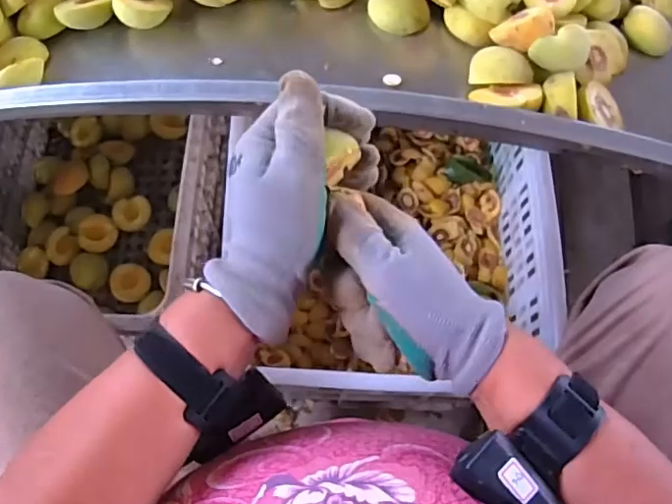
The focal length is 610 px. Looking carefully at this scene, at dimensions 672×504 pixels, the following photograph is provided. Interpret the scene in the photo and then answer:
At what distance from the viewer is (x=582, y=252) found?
92.9 centimetres

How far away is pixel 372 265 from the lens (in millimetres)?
341

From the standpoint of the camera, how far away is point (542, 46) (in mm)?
484

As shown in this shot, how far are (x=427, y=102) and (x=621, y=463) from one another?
302 millimetres

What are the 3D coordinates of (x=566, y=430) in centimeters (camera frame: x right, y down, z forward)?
(13.1, 9.4, 31.1)

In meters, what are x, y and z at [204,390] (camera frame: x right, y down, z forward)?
(-0.075, 0.078, 0.331)

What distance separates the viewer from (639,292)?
43.9 cm

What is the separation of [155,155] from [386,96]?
631 millimetres

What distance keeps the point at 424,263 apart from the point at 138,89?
29.1cm

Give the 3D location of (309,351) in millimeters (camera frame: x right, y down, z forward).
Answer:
(-33, 122, 733)

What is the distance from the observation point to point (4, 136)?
84.0 cm

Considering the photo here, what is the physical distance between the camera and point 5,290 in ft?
1.543

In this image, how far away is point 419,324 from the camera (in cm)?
33.1

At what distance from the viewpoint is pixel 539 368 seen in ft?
1.072

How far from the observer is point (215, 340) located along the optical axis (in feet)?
1.097
